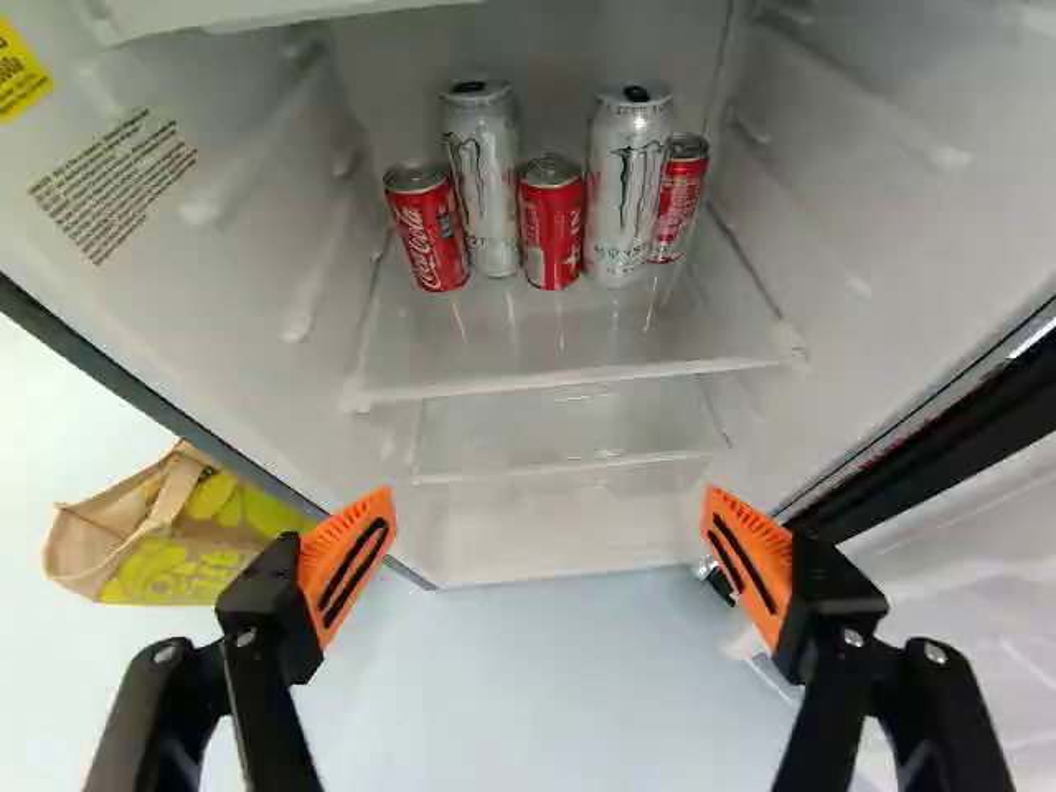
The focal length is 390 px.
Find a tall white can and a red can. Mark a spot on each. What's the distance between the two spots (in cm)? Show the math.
Tall white can: at (482, 179), depth ≈ 32.6 cm
Red can: at (426, 228), depth ≈ 34.2 cm
Offset across the image ≈ 6.2 cm
Depth offset = 34.2 - 32.6 = 1.6 cm
Straight-line distance = sqrt(offset across the image^2 + depth offset^2) = sqrt(6.2^2 + 1.6^2) = 6.4 cm
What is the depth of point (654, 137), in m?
0.284
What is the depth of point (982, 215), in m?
0.190
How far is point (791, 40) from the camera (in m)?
0.298
